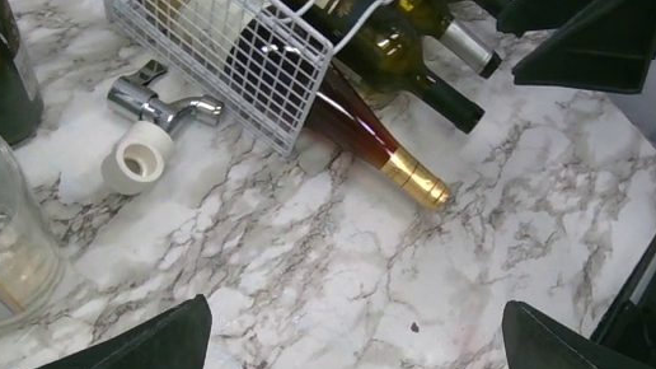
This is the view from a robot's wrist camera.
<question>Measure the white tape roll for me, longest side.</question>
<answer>Around 2.3 inches</answer>
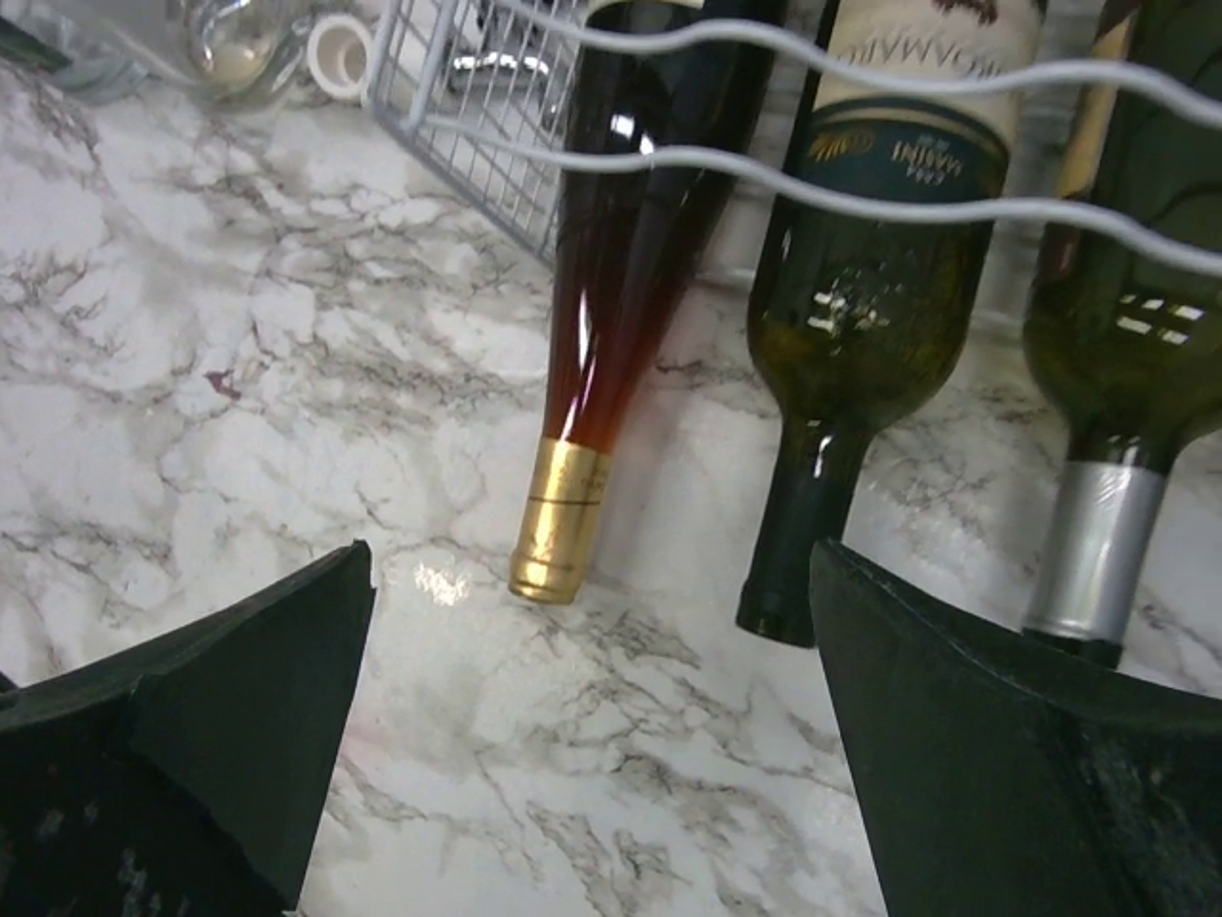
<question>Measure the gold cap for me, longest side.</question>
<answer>Around 2.4 inches</answer>
